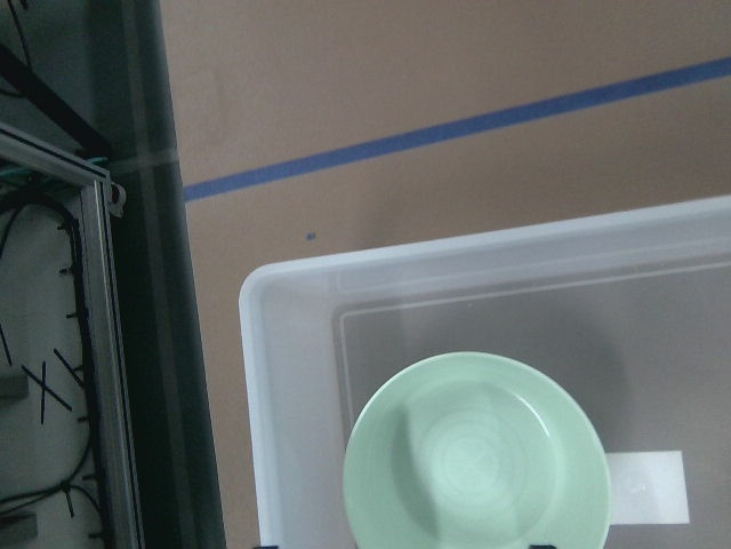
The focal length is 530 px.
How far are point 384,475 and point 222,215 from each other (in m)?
0.18

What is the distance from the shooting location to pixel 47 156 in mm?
1051

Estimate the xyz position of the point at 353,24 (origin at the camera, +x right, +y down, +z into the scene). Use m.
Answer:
(-0.008, -0.156, 0.328)

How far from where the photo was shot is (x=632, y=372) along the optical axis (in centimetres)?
27.4

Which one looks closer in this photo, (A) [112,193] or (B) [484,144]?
(B) [484,144]

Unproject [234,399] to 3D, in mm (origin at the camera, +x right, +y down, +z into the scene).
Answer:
(-78, 73, 317)

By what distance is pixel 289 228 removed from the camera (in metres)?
0.32

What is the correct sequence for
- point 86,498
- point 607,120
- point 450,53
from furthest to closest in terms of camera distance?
point 86,498 > point 450,53 > point 607,120

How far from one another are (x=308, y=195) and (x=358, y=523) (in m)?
0.18

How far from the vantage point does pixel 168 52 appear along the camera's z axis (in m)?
0.35

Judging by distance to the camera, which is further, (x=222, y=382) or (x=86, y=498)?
(x=86, y=498)

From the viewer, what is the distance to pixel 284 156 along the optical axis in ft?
1.08

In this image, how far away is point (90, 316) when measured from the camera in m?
1.17

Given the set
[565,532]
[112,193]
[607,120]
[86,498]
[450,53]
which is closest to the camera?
[565,532]

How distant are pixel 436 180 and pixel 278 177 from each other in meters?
0.10

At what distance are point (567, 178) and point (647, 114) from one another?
54 millimetres

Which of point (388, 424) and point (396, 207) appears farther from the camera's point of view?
point (396, 207)

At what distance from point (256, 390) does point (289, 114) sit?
191mm

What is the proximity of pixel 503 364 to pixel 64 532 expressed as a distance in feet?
4.04

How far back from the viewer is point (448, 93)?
312mm

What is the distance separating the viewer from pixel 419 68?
0.32m

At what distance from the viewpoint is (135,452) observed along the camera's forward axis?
1.21 meters

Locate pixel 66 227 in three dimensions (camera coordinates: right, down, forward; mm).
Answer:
(-673, -114, 1194)
